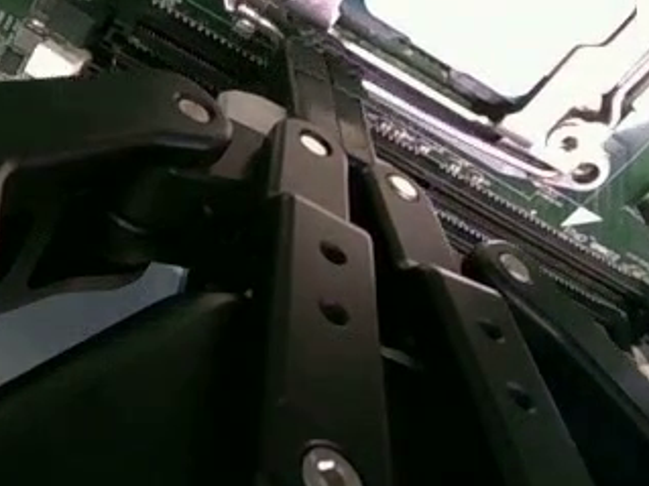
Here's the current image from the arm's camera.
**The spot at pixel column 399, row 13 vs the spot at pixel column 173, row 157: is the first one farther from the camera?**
Yes

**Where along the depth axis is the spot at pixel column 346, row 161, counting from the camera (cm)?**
11.9

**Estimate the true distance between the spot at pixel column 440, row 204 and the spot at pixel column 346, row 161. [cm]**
6.2

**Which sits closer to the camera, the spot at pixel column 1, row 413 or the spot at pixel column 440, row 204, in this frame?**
spot at pixel column 1, row 413

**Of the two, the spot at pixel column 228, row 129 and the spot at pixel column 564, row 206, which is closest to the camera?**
spot at pixel column 228, row 129

